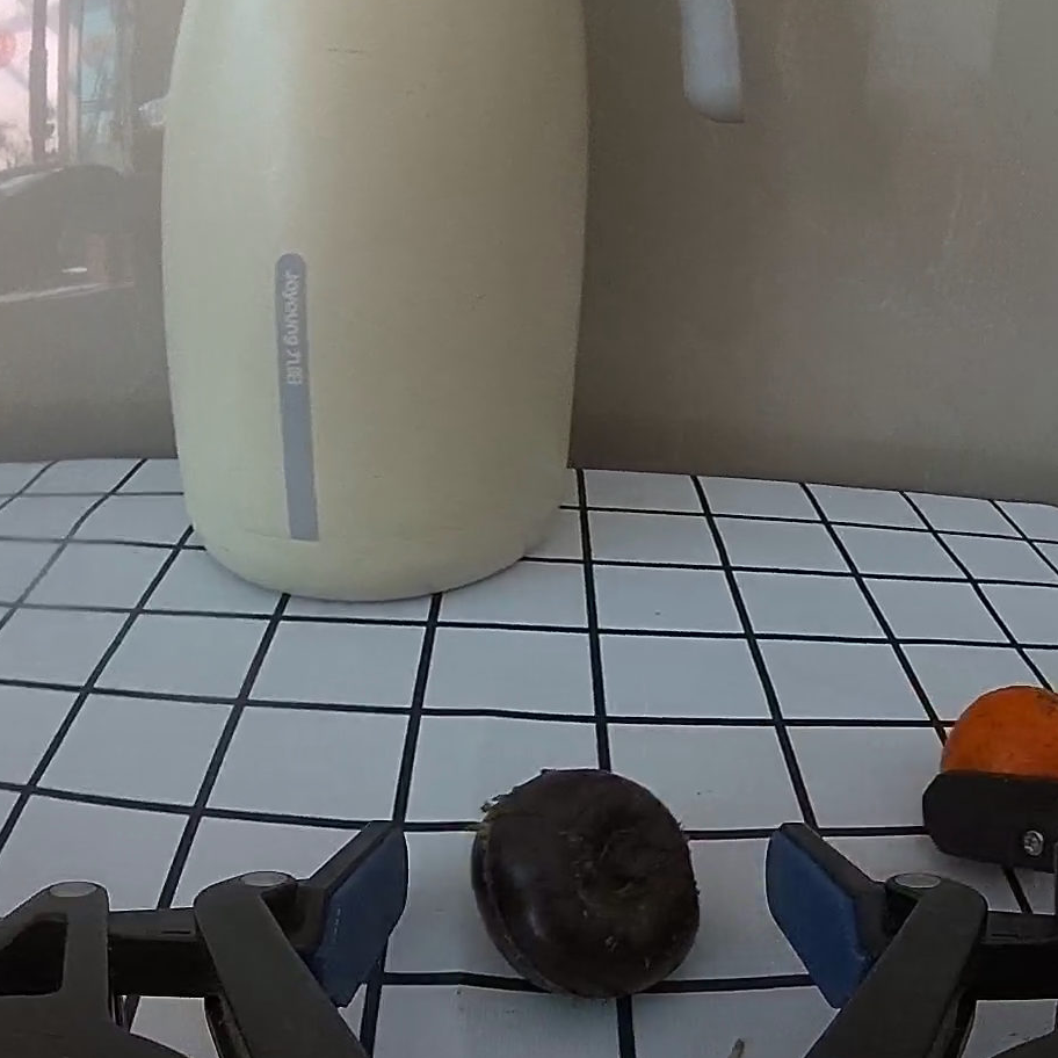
Q: How far off is the dark round fruit from whoever took this picture? A rough figure will do.
A: 6 inches.
Q: Confirm or deny: the dark round fruit is wider than 3 inches. Return a boolean.
A: False
